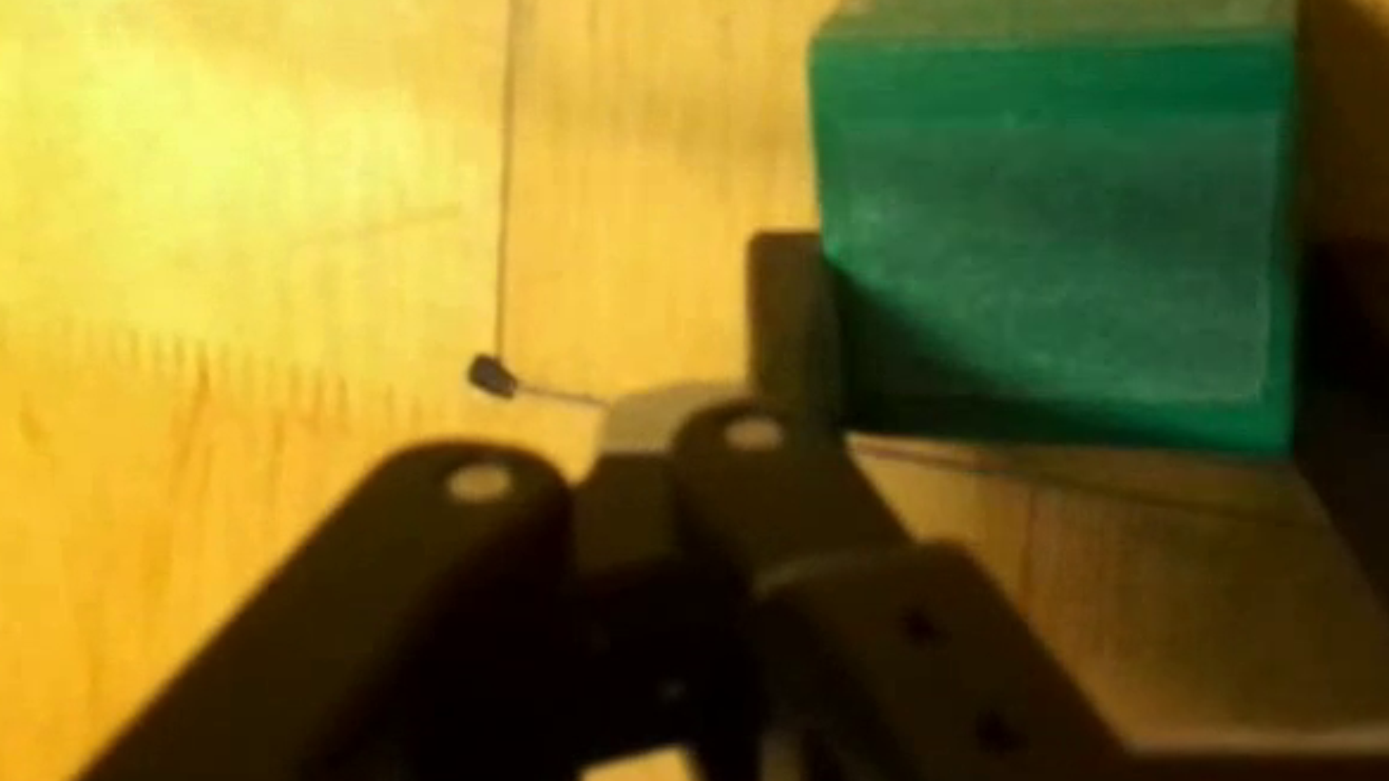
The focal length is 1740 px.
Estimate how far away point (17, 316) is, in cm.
23.6
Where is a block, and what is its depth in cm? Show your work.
Pixel: (1053, 103)
Edge pixels: (820, 207), (1292, 207)
Size in the image = 1292 - 820 = 472 px
Physical size ≈ 4.1 cm
Depth = focal length * physical size / size in the image = 1740 * 4.1 / 472 = 15.1 cm
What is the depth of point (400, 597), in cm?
10.5
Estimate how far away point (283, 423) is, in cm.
22.6
